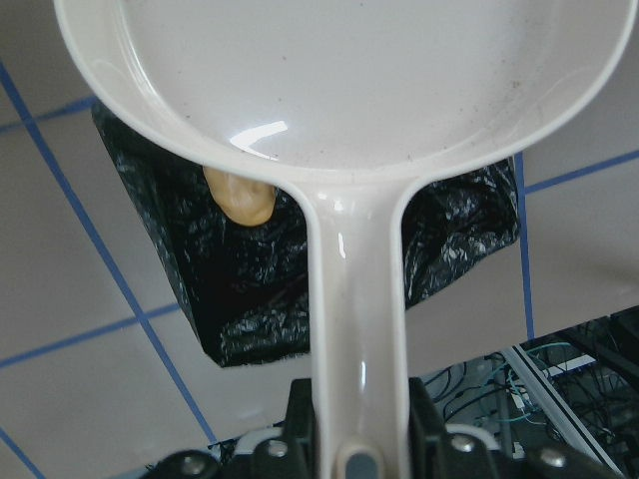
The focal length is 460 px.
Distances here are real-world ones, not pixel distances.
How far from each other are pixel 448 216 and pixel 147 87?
25.9 centimetres

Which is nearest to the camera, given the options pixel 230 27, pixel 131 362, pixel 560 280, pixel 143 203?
pixel 230 27

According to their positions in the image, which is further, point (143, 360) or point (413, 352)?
point (413, 352)

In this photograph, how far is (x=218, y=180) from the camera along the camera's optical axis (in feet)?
1.197

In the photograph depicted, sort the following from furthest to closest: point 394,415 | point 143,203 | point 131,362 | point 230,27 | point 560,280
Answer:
point 560,280
point 131,362
point 143,203
point 230,27
point 394,415

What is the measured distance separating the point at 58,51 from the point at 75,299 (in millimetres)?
263

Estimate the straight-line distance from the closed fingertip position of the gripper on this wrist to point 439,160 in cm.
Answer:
9.9

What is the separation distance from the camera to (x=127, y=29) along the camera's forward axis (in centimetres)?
19.7

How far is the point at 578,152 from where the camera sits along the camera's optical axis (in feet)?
1.789

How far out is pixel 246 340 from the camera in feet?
1.447

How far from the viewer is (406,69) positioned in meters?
0.215

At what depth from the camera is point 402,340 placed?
0.460 ft

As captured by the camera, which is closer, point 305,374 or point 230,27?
point 230,27

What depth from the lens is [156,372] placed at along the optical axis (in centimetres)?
58.5

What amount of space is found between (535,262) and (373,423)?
1.775 feet

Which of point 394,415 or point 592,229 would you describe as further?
point 592,229

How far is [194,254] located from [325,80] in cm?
24.0

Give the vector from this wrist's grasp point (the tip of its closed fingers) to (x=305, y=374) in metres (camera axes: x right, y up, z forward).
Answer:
(-0.034, -0.125, 0.465)

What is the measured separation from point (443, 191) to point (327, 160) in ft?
0.624

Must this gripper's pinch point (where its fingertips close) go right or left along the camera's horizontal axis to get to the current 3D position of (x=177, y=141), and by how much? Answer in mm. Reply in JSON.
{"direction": "left", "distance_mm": 65}

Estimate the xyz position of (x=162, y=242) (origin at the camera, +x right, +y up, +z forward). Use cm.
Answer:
(-13.5, -0.3, 39.4)

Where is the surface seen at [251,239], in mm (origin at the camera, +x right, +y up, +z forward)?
(-63, 0, 416)

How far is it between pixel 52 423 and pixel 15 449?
0.215 feet

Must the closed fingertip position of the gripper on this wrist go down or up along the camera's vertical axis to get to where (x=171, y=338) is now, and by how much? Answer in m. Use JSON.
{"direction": "down", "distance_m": 0.063}

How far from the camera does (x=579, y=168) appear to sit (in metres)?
0.555

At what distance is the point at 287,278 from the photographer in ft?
1.414

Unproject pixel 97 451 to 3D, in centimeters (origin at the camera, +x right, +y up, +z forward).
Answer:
(-30.3, -28.7, 62.5)
